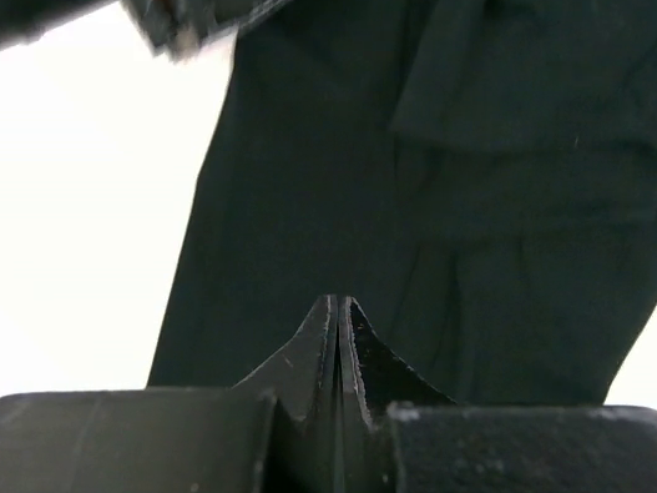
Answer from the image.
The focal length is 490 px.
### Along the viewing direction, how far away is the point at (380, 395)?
Around 7.9 centimetres

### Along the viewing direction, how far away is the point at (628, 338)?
Around 27.3 centimetres

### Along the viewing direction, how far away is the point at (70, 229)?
Around 31.7 centimetres

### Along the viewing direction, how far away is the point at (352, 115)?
Around 27.2 centimetres

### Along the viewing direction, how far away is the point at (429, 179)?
Around 27.2 centimetres

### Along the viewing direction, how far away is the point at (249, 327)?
Around 30.6 centimetres

